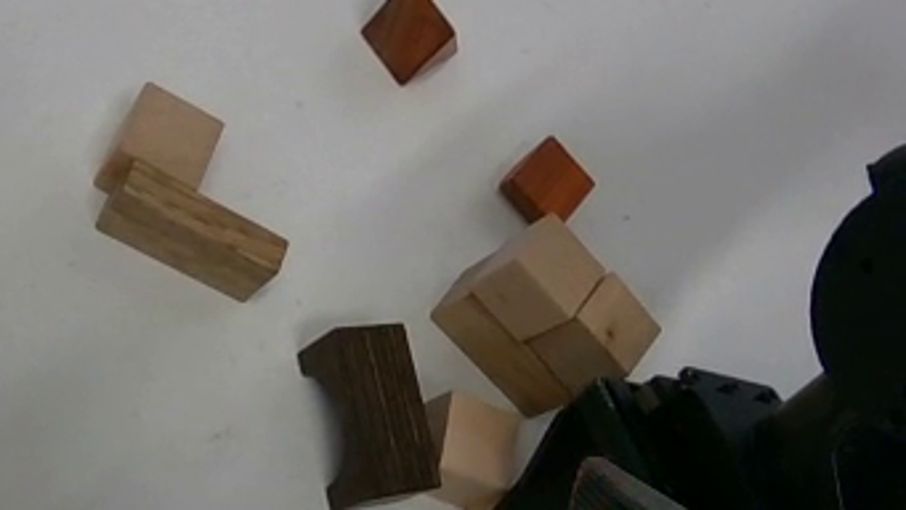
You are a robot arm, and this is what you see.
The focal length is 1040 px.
Prompt: Is the gripper currently to the right of the dark brown block at (360, 365), so that it must move left?
[A] Yes [B] No
Response: B

Prompt: How far ahead along the tool axis is the dark brown block at (360, 365) from the TCP?
[A] 0.312 m [B] 0.686 m [C] 0.142 m
Response: C

